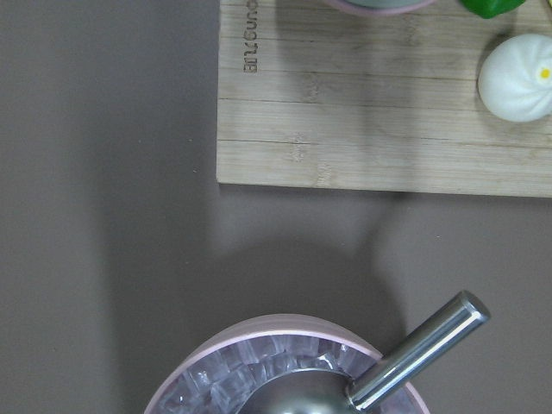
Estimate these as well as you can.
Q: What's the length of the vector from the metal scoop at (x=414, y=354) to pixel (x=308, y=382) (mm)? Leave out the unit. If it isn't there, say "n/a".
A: 71
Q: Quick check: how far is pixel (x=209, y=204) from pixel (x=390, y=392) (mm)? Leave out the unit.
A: 192
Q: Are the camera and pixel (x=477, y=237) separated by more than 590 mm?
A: nope
